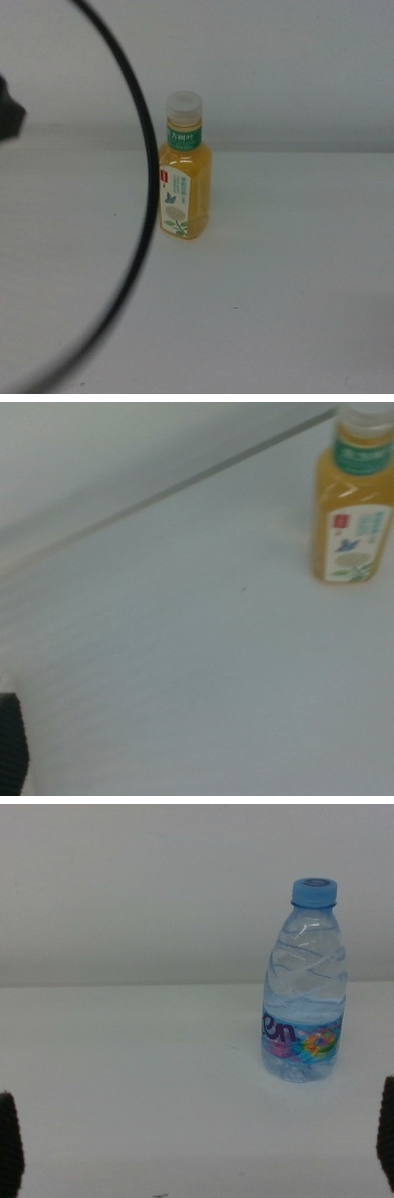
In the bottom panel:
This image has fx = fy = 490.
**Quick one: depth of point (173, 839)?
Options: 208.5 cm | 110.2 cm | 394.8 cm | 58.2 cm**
58.2 cm

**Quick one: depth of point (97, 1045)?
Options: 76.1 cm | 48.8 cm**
48.8 cm

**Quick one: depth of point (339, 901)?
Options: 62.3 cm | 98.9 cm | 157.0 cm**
62.3 cm

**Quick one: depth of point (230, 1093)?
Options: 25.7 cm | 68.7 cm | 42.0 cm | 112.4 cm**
42.0 cm

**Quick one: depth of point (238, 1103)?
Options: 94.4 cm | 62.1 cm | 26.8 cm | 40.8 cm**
40.8 cm

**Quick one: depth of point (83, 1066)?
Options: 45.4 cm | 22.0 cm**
45.4 cm

